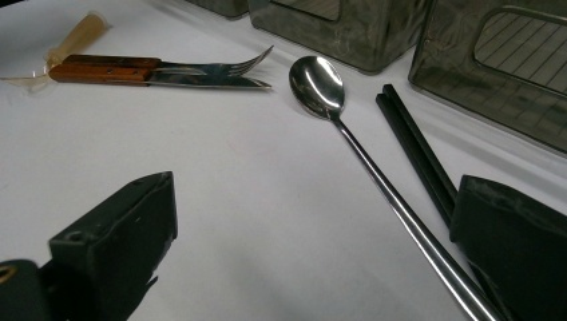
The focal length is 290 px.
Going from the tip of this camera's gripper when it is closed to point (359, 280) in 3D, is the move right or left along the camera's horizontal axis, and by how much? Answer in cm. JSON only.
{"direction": "right", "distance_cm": 2.4}

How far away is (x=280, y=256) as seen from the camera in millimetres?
135

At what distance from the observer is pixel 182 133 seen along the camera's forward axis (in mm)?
199

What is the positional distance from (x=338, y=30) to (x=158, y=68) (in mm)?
152

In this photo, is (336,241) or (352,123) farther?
(352,123)

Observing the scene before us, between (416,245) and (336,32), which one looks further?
(336,32)

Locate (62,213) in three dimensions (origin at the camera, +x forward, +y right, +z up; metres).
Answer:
(0.166, -0.127, -0.031)

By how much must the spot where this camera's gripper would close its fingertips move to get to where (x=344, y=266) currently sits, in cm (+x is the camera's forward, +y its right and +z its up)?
(1.7, 1.8, -4.1)

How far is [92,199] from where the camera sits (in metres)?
0.170

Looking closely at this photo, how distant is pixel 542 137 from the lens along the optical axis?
0.517 feet

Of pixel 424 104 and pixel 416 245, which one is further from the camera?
pixel 424 104

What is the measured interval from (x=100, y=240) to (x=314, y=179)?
119 mm

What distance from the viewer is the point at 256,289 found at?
12.7 cm

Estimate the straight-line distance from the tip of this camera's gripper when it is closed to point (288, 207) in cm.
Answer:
4.4

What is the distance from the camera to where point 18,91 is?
0.261 metres

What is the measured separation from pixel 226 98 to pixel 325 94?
0.075 m

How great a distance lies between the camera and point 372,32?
0.647ft

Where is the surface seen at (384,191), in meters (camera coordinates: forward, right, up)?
(0.150, 0.052, -0.016)

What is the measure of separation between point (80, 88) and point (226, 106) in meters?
0.142

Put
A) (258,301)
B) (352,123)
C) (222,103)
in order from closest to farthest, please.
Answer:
1. (258,301)
2. (352,123)
3. (222,103)

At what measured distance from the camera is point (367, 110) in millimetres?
194

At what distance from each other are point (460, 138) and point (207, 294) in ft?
0.531

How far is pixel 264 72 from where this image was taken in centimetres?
23.5

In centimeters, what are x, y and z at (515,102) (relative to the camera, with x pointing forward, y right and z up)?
(15.8, 12.7, 3.2)

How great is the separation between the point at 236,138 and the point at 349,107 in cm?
7.9

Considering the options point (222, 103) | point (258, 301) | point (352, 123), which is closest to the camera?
point (258, 301)

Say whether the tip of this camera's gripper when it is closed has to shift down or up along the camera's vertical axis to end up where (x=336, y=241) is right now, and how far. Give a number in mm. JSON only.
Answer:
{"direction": "down", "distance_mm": 32}
